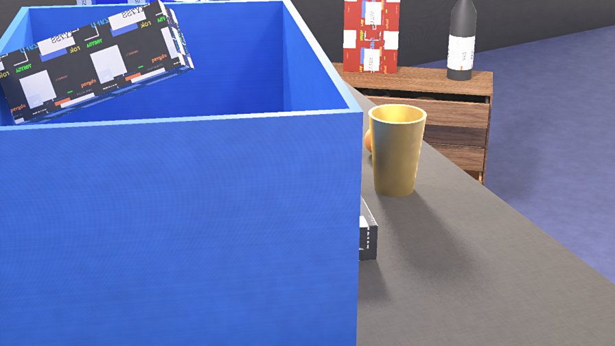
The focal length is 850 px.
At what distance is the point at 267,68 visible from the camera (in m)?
1.011

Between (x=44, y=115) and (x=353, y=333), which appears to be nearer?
(x=353, y=333)

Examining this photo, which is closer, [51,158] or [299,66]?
[51,158]

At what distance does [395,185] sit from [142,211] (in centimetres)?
43.4

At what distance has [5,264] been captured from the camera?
63.2 cm

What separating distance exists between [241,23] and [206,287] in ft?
1.355

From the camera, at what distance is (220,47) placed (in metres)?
0.992

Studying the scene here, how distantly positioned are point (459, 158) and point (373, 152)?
1998mm

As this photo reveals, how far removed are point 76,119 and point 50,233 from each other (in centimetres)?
39.5

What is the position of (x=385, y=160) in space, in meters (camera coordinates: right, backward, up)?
(0.091, -0.990, 0.015)

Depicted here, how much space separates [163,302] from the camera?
0.666 m

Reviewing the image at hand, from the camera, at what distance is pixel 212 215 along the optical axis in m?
0.643

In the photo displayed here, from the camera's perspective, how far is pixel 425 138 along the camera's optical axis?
2942 mm

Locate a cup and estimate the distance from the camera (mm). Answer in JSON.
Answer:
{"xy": [395, 147], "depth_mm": 977}

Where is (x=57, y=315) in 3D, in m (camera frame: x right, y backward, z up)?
(-0.193, -0.655, -0.110)

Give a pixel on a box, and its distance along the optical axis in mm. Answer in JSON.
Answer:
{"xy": [94, 64], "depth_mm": 752}

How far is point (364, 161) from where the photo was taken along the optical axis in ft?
3.640

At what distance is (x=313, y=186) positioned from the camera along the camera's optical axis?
0.646 meters

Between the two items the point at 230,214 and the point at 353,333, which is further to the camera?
the point at 353,333
